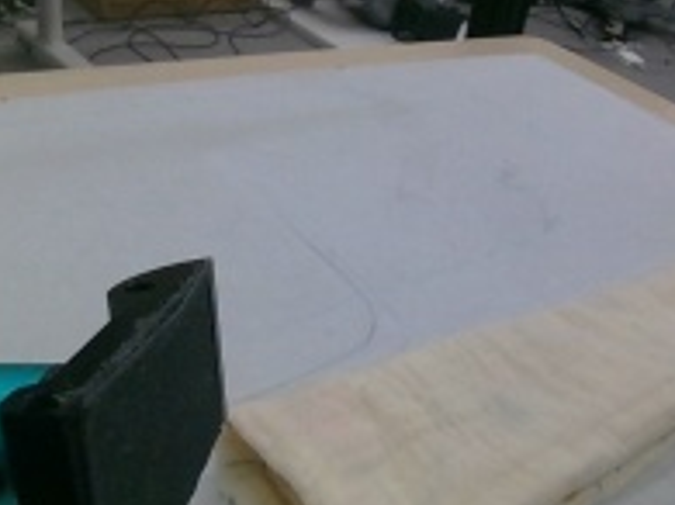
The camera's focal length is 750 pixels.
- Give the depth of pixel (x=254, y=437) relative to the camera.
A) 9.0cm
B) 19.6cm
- B)
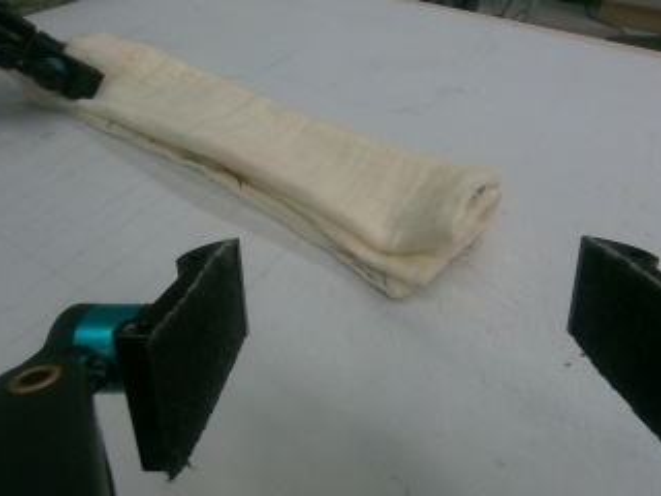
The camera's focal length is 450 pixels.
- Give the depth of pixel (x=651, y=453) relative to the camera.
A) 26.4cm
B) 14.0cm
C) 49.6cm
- B)
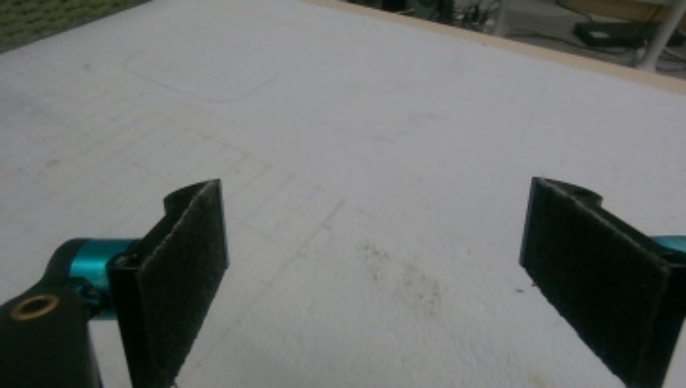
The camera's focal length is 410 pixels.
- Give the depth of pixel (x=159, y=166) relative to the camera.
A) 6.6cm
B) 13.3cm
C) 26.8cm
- C)
